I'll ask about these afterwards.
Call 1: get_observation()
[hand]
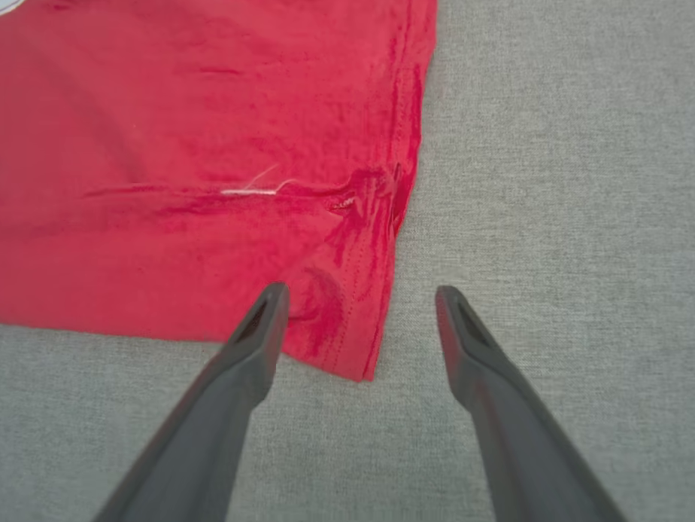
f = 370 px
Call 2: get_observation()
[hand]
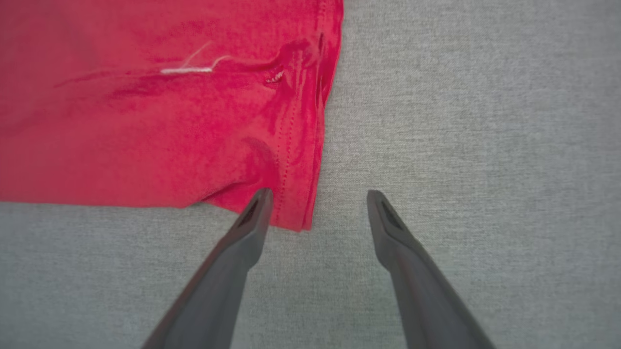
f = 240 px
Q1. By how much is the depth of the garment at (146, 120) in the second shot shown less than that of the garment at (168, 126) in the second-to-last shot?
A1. 78 mm

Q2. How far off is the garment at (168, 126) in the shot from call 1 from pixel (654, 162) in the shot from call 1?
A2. 259 mm

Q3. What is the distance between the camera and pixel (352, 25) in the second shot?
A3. 135 mm

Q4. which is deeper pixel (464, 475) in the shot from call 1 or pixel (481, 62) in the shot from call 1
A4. Pixel (481, 62) in the shot from call 1

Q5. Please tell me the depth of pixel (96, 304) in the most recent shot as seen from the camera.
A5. 144 mm

